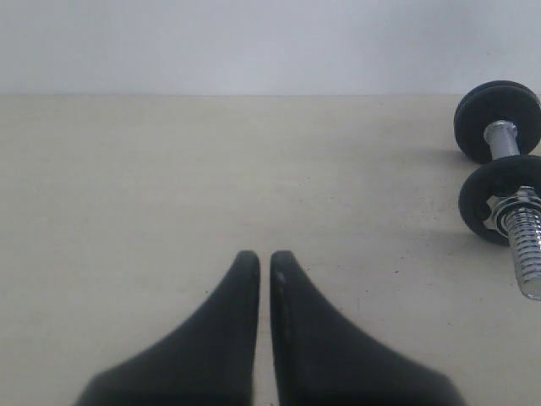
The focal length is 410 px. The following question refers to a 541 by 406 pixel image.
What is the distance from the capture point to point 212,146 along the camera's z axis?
0.529 metres

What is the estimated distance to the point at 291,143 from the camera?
1.748ft

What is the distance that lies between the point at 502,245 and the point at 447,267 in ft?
0.199

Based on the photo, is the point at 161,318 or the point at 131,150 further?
the point at 131,150

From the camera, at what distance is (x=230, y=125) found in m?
0.578

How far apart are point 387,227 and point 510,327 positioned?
128 mm

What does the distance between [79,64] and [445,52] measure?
55.4 cm

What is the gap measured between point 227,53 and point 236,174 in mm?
244

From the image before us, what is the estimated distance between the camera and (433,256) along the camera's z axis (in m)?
0.364

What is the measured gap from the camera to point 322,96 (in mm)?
658

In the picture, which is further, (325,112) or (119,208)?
(325,112)

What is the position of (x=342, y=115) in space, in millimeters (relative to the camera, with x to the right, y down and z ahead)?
(106, -99, 598)

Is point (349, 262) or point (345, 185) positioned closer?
point (349, 262)

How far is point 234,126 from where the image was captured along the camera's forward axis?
57.5 cm

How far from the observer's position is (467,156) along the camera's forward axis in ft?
1.648

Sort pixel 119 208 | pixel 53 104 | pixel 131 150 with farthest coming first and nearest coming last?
1. pixel 53 104
2. pixel 131 150
3. pixel 119 208

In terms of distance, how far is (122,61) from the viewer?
64.1 cm

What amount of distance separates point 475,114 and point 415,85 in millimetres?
204

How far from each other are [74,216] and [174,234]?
10.8 centimetres

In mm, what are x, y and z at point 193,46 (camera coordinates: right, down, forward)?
(-114, -206, 627)

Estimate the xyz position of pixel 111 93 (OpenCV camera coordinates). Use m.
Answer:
(-0.252, -0.145, 0.669)

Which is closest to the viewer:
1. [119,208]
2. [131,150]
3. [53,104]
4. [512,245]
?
[512,245]

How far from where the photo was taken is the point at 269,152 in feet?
1.692
